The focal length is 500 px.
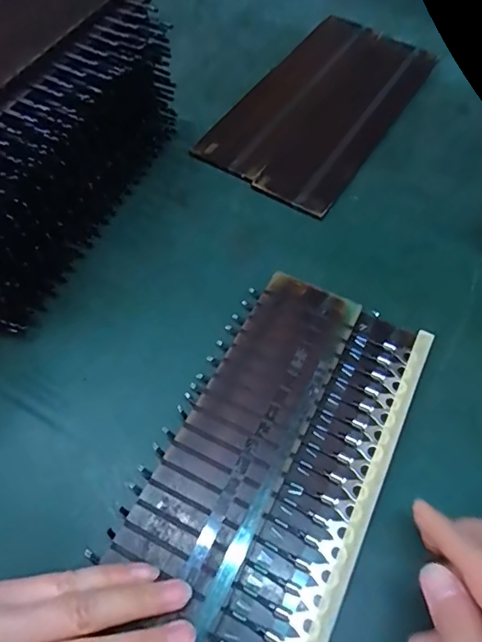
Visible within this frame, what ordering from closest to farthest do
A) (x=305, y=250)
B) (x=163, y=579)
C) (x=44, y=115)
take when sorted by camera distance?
(x=163, y=579)
(x=44, y=115)
(x=305, y=250)

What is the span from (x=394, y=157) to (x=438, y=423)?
0.241 m

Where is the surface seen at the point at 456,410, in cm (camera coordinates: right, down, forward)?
(13.3, 5.5, 30.7)

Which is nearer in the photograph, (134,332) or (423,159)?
(134,332)

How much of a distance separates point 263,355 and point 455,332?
0.440 feet

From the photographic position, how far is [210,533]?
255 mm

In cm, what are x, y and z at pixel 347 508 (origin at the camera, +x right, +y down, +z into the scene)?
(5.8, 10.2, 27.0)

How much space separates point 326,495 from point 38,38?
31.3 cm

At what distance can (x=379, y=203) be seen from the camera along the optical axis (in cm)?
40.0

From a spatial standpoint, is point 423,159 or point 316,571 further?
point 423,159

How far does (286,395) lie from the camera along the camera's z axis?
298 millimetres

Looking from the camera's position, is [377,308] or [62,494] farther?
[377,308]

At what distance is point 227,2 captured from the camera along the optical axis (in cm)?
56.9

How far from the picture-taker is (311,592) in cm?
24.7

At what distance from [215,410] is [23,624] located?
0.135 metres

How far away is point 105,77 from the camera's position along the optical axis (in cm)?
30.4

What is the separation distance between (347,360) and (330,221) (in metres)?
0.125

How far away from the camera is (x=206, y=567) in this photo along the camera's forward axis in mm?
248

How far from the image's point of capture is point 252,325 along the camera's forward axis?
32.3 centimetres

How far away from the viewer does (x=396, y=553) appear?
26.1cm

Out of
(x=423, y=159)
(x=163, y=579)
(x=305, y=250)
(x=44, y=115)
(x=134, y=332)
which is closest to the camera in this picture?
(x=163, y=579)

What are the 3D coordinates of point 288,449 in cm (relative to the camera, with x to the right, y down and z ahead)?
(2.7, 7.3, 28.1)

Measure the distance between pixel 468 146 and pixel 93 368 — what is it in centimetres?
37.1
